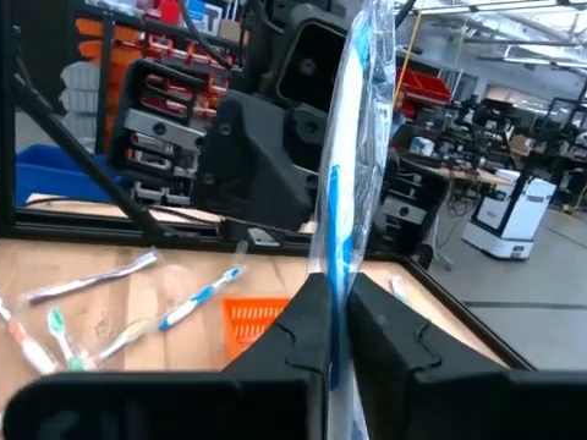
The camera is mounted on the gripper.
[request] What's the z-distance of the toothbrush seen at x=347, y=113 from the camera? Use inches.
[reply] 4.9 inches
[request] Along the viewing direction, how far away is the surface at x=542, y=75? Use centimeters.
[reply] 492.7 centimeters
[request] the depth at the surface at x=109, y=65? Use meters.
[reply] 2.326 meters
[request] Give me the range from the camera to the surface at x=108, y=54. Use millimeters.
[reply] 2284 millimeters
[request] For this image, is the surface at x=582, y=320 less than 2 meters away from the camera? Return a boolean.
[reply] False
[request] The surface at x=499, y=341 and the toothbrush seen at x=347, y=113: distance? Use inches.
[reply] 24.3 inches
